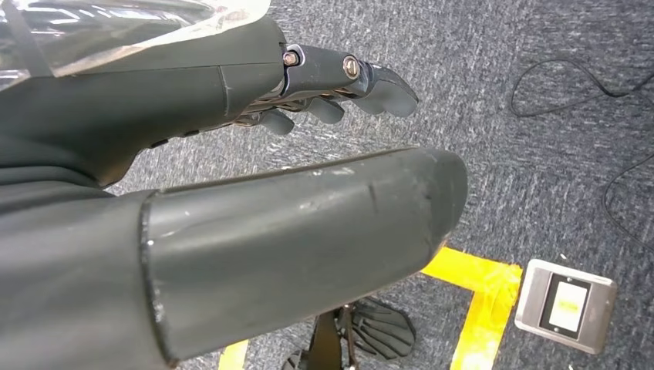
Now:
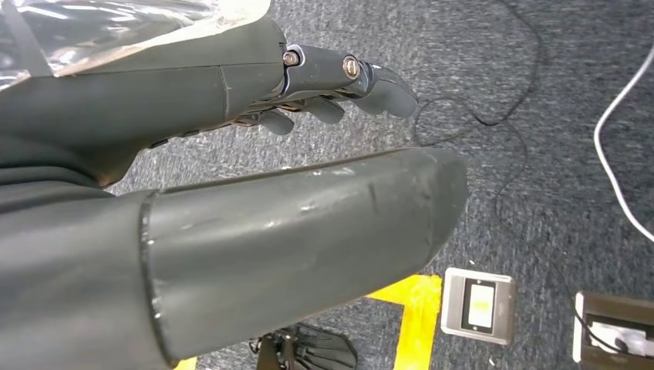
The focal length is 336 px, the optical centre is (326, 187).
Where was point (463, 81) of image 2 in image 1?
[585, 38]
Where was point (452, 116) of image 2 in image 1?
[563, 82]
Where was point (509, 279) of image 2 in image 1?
[609, 282]
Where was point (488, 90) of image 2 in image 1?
[619, 51]
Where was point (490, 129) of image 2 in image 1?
[614, 101]
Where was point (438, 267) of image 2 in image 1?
[520, 257]
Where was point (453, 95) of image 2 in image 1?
[568, 56]
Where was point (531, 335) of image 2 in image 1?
[629, 350]
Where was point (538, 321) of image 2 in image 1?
[641, 335]
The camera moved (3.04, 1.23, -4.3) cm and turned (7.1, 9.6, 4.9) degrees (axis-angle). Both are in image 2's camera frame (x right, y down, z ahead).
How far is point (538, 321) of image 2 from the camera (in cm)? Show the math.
Match in image 1: (641, 335)
Lens distortion: small
Without the rotation = (641, 335) rotated by (-7.1, -9.6, -4.9) degrees = (574, 340)
Disparity in x = 574 - 538 = 36 px
Pixels from centre = 574 - 326 = 248 px
Depth = (focal length * move right - pixels from centre * move ahead) / disparity = (336 * 3.04 - 248 * (-4.3)) / 36 = (1021.44 - (-1066.4)) / 36 = 2087.84 / 36 = 58.0 cm
